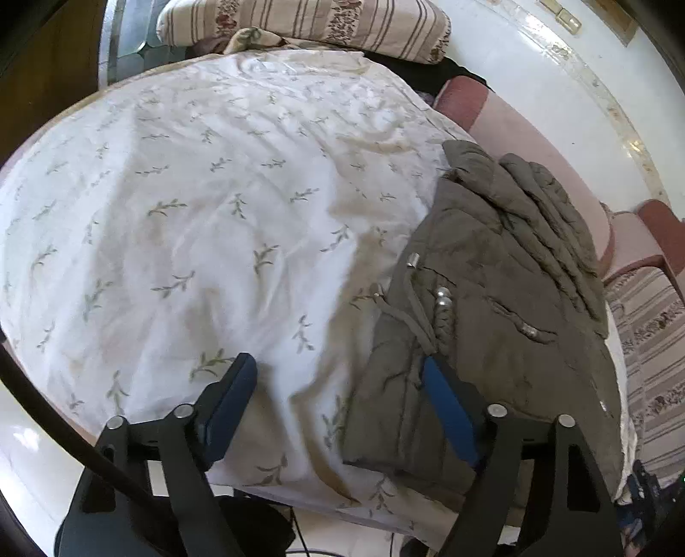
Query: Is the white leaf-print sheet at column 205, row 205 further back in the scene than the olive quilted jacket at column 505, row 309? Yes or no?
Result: no
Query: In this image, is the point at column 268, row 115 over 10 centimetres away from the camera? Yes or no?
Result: yes
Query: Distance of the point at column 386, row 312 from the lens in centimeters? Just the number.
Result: 14.8
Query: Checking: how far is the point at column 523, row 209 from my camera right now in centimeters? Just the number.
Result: 29.7
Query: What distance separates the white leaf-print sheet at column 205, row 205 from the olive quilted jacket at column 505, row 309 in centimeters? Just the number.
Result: 25.1
